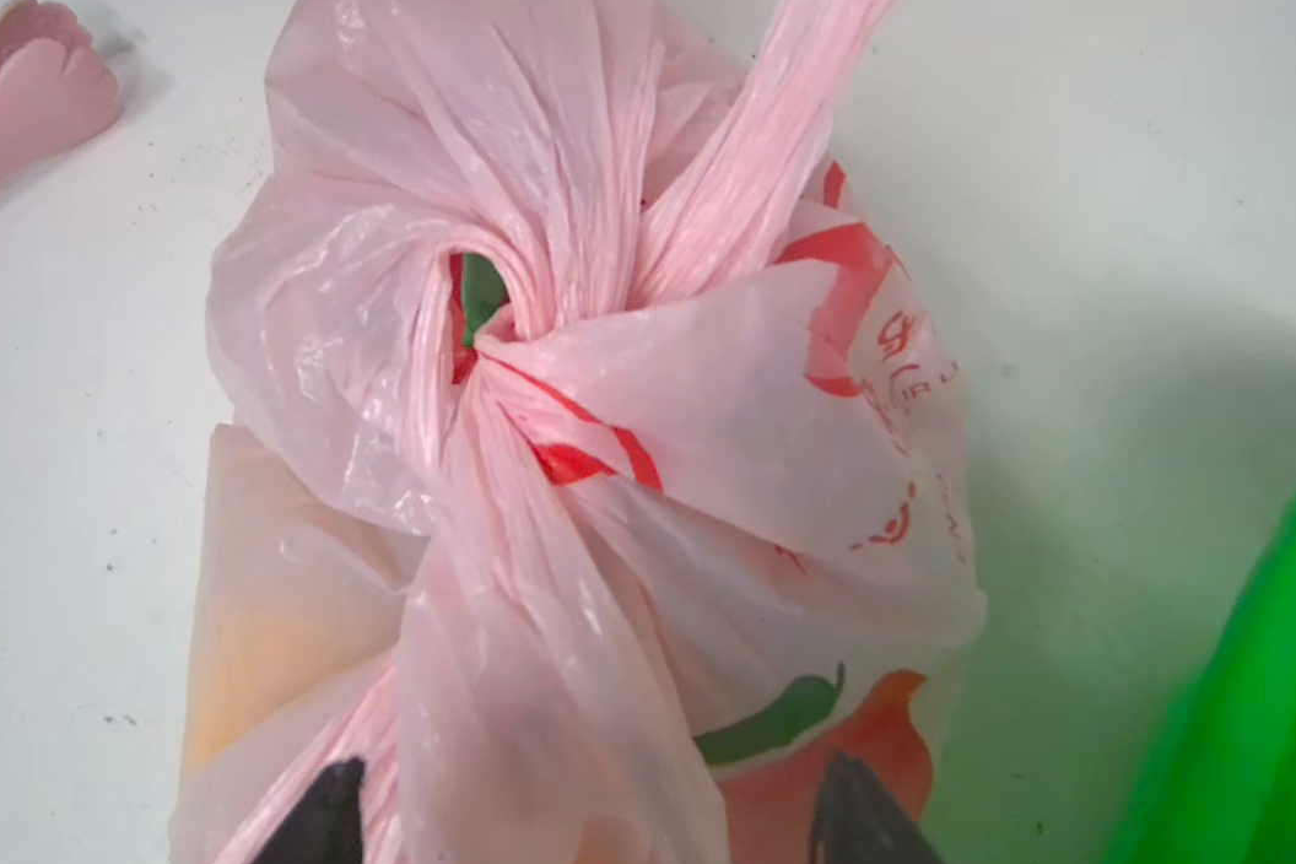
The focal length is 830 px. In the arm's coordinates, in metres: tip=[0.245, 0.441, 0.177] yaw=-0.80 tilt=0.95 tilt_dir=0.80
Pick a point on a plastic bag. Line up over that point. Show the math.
Plastic bag: pixel (544, 613)
Where the gripper would land: (607, 796)
Gap right in the image: about -0.006 m
Gap up in the image: about 0.023 m
Image right, in the arm's axes = (cos(yaw), sin(yaw)) = (cos(-0.80), sin(-0.80)) = (0.697, -0.717)
Image up, in the arm's axes = (-sin(yaw), cos(yaw)) = (0.717, 0.697)
Move = gap right * image right + gap up * image up = -0.006 * (0.697, -0.717) + 0.023 * (0.717, 0.697) = (0.012, 0.020) m
New position = tip + move = (0.245, 0.441) + (0.012, 0.020) = (0.257, 0.461) m
Length of the move = sqrt(0.012^2 + 0.020^2) = 0.023 m
Lined up to begin with (within 0.02 m)? 0.023 >= 0.02, so no
